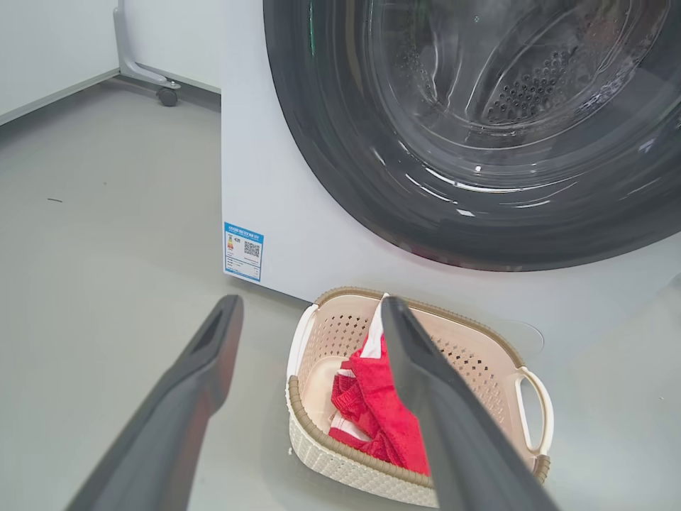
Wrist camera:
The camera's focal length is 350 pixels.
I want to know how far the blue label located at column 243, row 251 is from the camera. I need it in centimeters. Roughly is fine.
53

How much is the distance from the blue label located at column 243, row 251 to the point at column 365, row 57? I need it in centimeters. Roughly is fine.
33

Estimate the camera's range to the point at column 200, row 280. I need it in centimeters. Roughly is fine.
56

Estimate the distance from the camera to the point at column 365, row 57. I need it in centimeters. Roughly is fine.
31

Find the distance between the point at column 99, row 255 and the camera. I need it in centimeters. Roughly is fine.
54

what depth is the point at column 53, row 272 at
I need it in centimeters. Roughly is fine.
49

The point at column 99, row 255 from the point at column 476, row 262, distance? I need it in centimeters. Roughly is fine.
57

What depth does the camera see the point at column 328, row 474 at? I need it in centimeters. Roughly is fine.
39

